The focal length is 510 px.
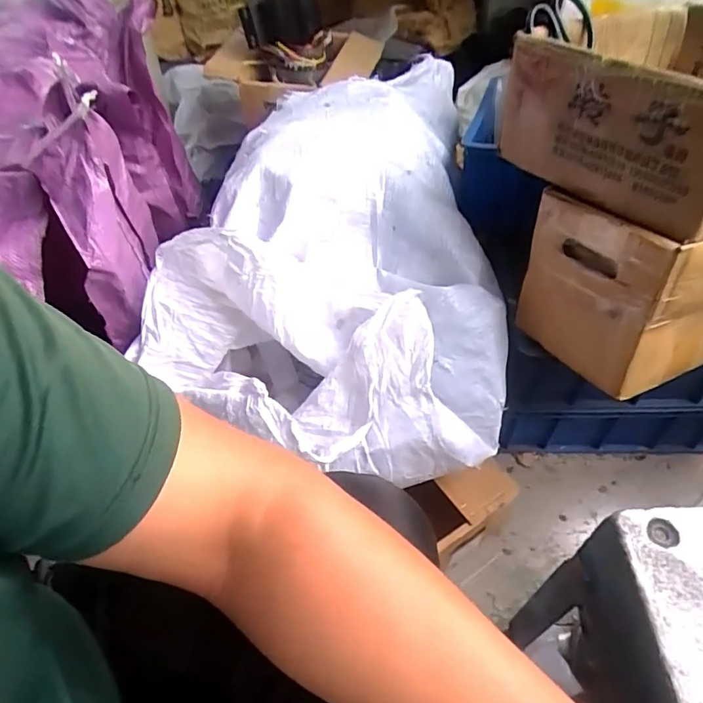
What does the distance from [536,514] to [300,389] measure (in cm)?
44.2

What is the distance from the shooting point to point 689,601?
353mm

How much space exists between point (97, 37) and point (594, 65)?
0.803 meters

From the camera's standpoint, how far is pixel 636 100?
493mm

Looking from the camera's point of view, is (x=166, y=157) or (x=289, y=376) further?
(x=166, y=157)

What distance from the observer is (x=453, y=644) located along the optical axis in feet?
0.882

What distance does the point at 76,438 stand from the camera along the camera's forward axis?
0.747ft

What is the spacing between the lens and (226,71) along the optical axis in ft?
3.756

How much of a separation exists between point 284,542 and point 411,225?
535 millimetres

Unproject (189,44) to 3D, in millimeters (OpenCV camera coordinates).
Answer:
(-584, -1110, 1840)

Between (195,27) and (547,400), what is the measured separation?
1808 millimetres

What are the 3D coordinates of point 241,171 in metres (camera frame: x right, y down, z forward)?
(-0.159, -0.261, 0.738)

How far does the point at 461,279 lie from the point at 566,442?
38.6 cm

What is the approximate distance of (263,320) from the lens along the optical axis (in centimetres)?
62.2

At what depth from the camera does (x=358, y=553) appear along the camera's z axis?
27.8 centimetres

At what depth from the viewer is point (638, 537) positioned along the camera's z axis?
0.383 metres

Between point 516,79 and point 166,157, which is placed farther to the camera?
point 166,157

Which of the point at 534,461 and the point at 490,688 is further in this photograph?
the point at 534,461

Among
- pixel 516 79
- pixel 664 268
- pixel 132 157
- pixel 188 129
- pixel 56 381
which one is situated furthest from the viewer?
pixel 188 129

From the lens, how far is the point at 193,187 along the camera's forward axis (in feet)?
4.235

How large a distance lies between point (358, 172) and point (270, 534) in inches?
22.91

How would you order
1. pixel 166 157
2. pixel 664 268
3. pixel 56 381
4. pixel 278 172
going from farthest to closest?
pixel 166 157 → pixel 278 172 → pixel 664 268 → pixel 56 381

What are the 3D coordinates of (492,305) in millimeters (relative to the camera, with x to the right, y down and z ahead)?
(189, -61, 685)
